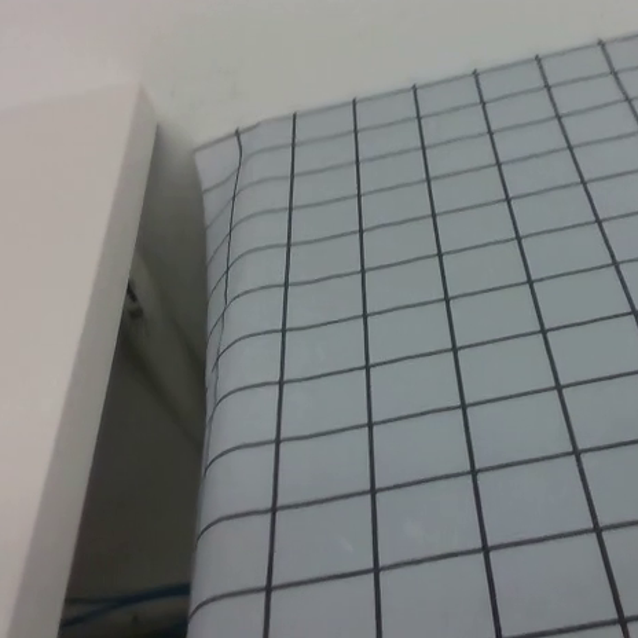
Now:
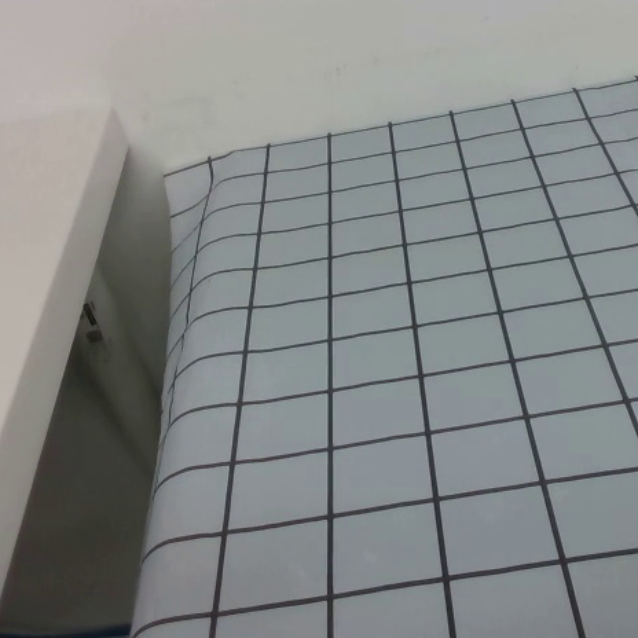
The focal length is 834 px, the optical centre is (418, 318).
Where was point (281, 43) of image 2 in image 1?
[301, 12]
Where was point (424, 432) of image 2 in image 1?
[460, 405]
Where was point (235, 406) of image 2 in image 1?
[277, 384]
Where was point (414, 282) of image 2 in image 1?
[445, 253]
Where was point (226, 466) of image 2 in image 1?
[271, 444]
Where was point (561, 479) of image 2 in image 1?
[594, 448]
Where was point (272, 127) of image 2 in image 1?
[297, 96]
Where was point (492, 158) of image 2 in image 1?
[518, 120]
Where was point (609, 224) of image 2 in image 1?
[637, 186]
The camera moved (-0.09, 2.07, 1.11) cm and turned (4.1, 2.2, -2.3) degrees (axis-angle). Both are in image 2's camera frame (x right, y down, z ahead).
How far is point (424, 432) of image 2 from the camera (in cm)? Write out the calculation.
In image 1: (460, 405)
Lens distortion: small
With the camera's turn undone = (460, 405) rotated by (-4.1, -2.2, 2.3) degrees = (423, 467)
Shift in y = 467 - 432 = 35 px
Pixels from centre = 467 - 318 = 149 px
Depth = (focal length * move down - pixels from centre * move ahead) / shift = (834 * 2.07 - 149 * 1.11) / 35 = (1726.38 - 165.39) / 35 = 1560.99 / 35 = 44.6 cm
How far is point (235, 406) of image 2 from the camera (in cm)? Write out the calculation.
In image 1: (277, 384)
Lens distortion: small
With the camera's turn undone = (277, 384) rotated by (-4.1, -2.2, 2.3) degrees = (239, 439)
Shift in y = 439 - 406 = 33 px
Pixels from centre = 439 - 318 = 121 px
Depth = (focal length * move down - pixels from centre * move ahead) / shift = (834 * 2.07 - 121 * 1.11) / 33 = (1726.38 - 134.31) / 33 = 1592.07 / 33 = 48.2 cm
